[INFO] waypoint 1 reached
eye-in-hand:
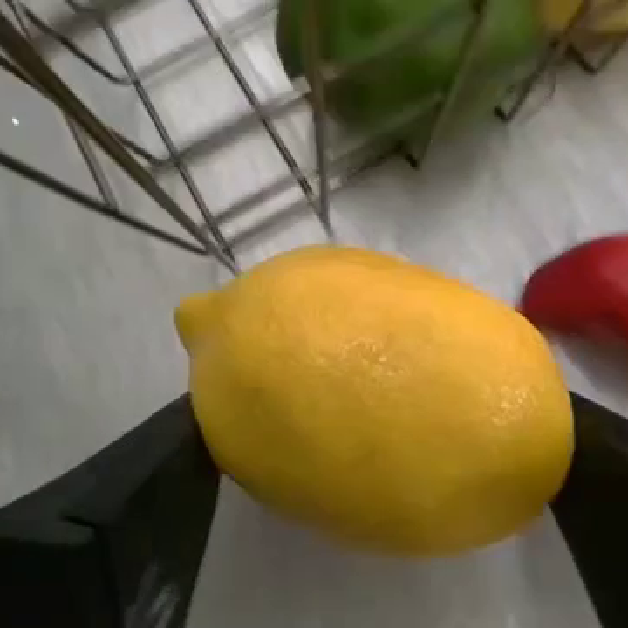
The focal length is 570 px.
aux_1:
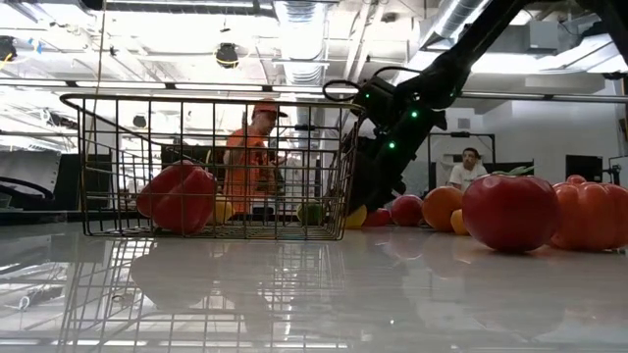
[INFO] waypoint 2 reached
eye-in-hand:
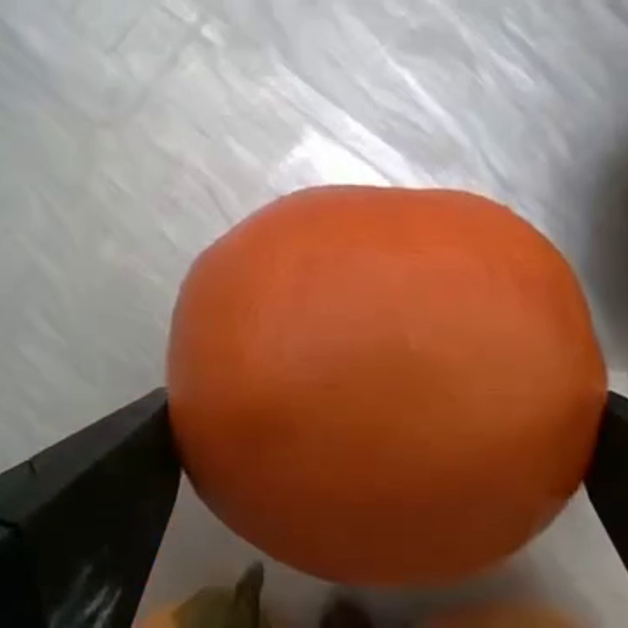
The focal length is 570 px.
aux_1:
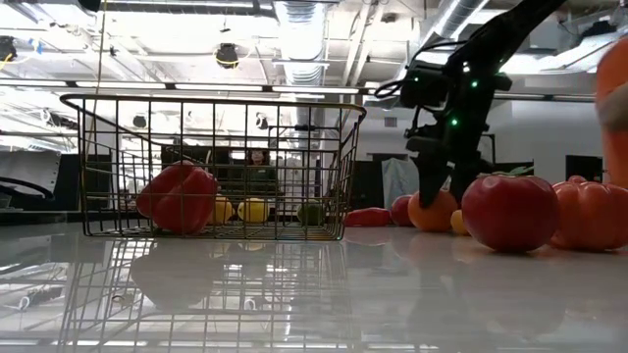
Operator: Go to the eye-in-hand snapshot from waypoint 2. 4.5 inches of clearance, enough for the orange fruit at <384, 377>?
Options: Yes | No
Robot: Yes
